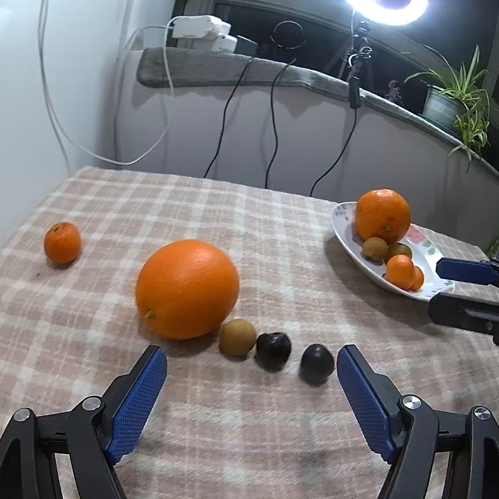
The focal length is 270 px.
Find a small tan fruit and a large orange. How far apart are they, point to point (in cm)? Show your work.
Small tan fruit: pixel (237, 334), depth ≈ 17.0 cm
Large orange: pixel (187, 291), depth ≈ 14.9 cm
Offset across the image ≈ 4.0 cm
Depth offset = 17.0 - 14.9 = 2.1 cm
Total distance = √(offset across the image² + depth offset²) = √(4.0² + 2.1²) = 4.5 cm
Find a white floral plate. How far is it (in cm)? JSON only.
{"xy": [426, 254], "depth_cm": 31.2}
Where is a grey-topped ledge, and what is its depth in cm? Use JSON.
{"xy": [196, 69], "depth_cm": 37.1}
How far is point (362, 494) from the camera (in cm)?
11.7
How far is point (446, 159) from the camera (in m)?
0.494
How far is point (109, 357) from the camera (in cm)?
15.4
